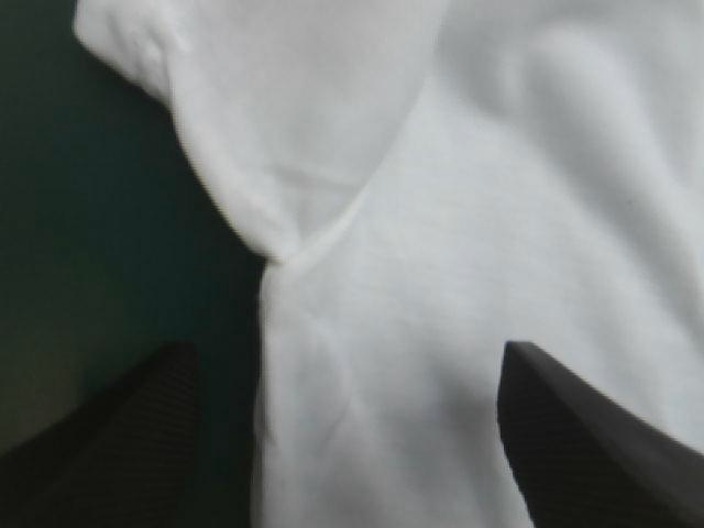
In standard image coordinates, is the x value of the T-shirt at <458, 178> greater than half the image width?

yes

Which side of the frame, right or left, is free of the T-shirt at <458, 178>?

left

